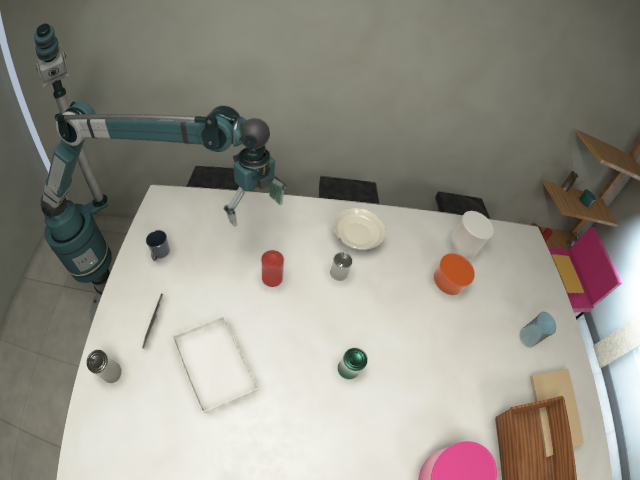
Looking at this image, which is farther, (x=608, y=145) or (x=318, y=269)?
(x=608, y=145)

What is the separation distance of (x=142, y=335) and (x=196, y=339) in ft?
0.759

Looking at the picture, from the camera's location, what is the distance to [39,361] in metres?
1.649

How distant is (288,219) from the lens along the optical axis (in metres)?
1.620

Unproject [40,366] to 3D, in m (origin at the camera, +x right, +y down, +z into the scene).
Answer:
(-2.016, 0.912, 1.629)

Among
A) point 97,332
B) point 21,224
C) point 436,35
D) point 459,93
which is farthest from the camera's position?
point 21,224

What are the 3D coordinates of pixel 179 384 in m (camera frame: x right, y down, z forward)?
(-0.515, 0.530, 1.047)

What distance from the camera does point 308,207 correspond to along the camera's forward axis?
1.690 m

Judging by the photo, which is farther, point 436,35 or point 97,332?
point 436,35

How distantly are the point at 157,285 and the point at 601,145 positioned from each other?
2889mm

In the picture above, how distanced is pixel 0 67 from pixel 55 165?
1757 mm

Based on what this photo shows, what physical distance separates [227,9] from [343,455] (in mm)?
2050

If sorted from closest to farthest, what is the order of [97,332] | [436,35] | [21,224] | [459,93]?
1. [97,332]
2. [436,35]
3. [459,93]
4. [21,224]

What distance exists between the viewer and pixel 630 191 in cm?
204.4

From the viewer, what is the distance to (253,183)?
0.916 meters

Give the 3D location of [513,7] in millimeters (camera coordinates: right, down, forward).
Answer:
(1046, -1257, 1237)

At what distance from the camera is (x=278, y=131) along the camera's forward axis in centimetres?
196.8

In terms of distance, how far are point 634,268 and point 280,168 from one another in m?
3.189

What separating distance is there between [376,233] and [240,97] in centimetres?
111.5

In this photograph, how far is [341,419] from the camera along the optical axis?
105.4 centimetres

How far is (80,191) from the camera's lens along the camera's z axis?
7.594ft

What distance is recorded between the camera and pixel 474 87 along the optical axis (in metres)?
1.663

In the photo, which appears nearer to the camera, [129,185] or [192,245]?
[192,245]
